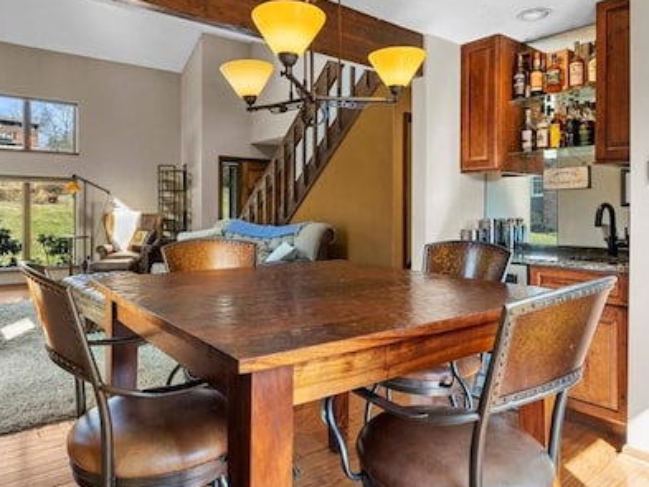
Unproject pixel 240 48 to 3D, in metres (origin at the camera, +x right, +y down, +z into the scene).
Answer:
(-1.53, -3.54, 8.49)

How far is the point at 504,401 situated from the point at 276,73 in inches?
310

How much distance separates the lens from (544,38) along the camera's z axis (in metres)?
3.40

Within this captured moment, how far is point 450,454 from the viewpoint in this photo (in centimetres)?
121

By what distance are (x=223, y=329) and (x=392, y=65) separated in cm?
155

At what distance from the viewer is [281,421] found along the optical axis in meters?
0.97

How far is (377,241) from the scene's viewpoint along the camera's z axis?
545 cm

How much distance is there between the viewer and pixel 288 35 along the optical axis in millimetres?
1691

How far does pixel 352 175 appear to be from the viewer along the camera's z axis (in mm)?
5692

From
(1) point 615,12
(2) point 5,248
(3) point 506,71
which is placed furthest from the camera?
(2) point 5,248

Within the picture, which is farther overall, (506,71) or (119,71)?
(119,71)

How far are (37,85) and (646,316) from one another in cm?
868

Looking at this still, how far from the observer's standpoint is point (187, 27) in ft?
26.5

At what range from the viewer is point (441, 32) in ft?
10.8

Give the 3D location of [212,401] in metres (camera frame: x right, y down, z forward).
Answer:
(-0.34, 0.48, 1.50)

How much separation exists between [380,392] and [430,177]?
151 centimetres

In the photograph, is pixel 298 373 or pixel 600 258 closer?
pixel 298 373

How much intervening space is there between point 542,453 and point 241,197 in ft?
26.1

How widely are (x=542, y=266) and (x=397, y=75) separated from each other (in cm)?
144

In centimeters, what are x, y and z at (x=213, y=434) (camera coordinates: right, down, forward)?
(-30, 51, 133)

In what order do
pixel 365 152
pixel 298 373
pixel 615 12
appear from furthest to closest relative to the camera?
pixel 365 152 > pixel 615 12 > pixel 298 373

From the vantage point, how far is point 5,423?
2665 millimetres

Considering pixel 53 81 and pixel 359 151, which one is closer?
pixel 359 151
